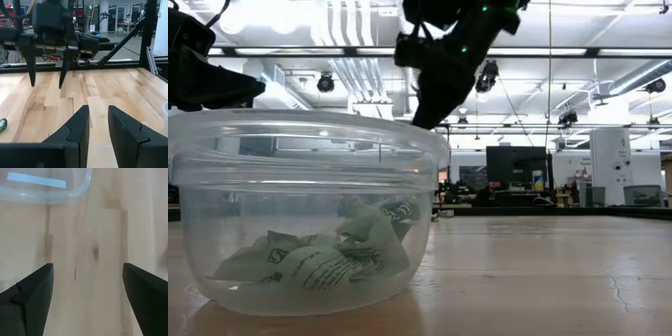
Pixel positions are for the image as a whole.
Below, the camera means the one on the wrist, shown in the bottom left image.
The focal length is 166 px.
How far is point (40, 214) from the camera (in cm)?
22.9
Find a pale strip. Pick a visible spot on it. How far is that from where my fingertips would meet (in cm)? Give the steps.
Where the fingertips would meet: at (91, 272), depth ≈ 10.9 cm
Pale strip: at (37, 180), depth ≈ 23.5 cm
Forward = object depth - fingertip depth = 23.5 - 10.9 = 12.6 cm
Right of the fingertips ≈ -6.4 cm
Down from the fingertips ≈ -10.9 cm
Straight-line distance = sqrt(forward^2 + right^2 + down^2) = sqrt(12.6^2 + (-6.4)^2 + (-10.9)^2) = 17.8 cm
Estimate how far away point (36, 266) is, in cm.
21.6
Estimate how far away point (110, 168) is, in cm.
26.0
